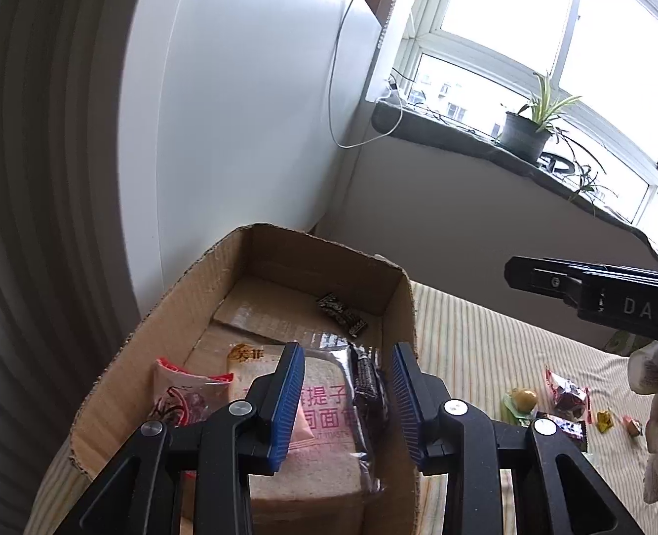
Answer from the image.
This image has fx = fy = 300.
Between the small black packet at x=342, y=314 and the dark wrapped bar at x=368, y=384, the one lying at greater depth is the small black packet.
